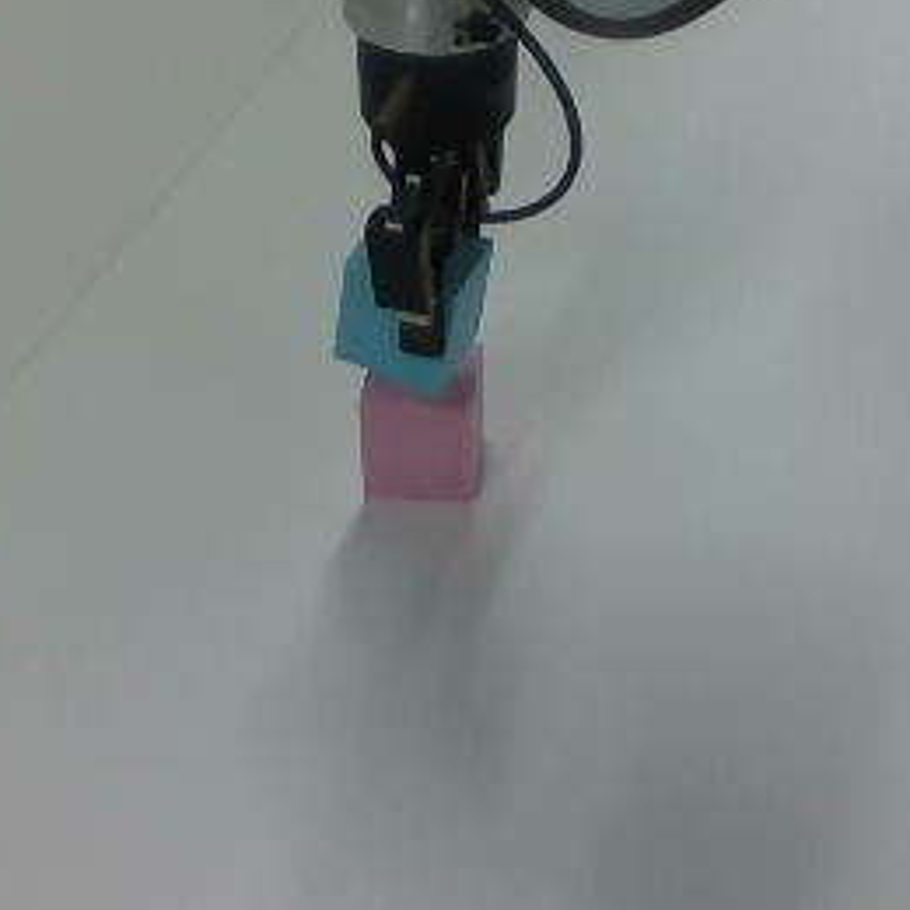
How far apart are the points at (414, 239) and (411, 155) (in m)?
0.041
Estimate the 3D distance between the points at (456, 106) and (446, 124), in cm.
1.0
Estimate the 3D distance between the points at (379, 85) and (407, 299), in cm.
10.6
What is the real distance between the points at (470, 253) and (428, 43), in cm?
17.7
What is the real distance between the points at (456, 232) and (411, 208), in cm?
4.2
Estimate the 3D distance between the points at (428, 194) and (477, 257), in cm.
10.7
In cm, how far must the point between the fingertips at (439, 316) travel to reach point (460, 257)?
3.3
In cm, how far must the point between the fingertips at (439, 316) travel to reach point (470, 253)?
3.6
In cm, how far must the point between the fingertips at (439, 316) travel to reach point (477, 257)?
3.7
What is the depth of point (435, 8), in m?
0.929
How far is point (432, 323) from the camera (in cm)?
105.2
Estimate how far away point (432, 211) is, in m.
1.006
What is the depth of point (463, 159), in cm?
102.9
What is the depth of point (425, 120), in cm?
97.4
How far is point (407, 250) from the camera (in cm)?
98.5
